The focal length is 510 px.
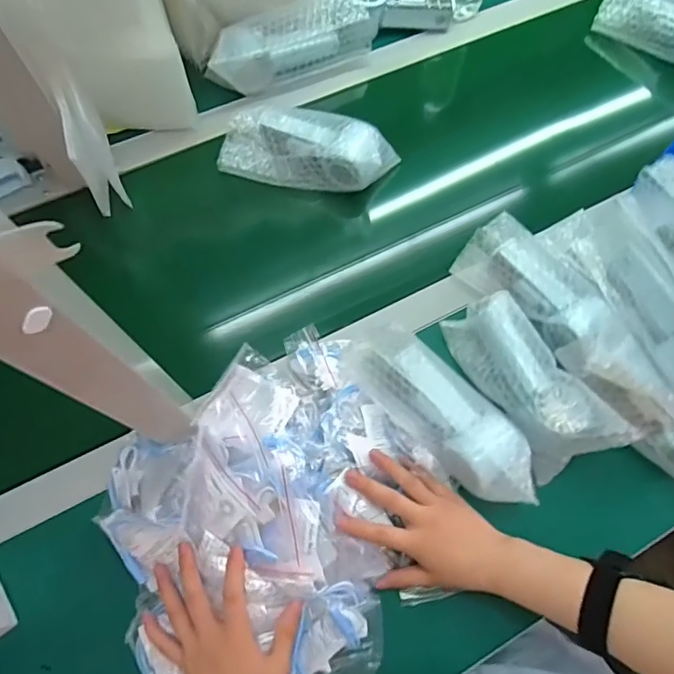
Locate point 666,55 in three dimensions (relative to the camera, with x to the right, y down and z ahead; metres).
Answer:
(0.476, -0.406, 0.719)

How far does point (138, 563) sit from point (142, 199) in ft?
1.689

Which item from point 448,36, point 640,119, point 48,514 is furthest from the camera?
point 640,119

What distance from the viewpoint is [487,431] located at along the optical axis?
46.1 centimetres

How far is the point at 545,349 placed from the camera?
19.73 inches

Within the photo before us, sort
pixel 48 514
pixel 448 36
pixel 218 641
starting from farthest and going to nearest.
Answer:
pixel 448 36
pixel 48 514
pixel 218 641

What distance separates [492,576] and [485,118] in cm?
78.2

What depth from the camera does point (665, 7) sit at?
2.271ft

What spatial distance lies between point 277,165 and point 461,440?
1.260 feet

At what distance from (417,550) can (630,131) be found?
783mm

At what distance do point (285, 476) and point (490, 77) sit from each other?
2.452 feet

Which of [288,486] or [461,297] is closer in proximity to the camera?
[288,486]

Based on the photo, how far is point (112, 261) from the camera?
76.6cm

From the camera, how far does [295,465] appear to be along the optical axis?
46.3 centimetres

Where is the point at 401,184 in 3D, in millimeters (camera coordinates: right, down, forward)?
(138, -329, 1098)

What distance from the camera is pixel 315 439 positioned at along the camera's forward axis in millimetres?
504

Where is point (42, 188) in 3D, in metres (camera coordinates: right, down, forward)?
(-0.351, -0.177, 0.623)

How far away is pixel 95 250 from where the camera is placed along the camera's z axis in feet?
2.445

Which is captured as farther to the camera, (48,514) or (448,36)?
(448,36)

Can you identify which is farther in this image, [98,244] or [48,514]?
[98,244]

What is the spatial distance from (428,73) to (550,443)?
674mm

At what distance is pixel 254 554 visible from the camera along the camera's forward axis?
0.449 metres

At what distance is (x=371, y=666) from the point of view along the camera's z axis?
0.431 metres
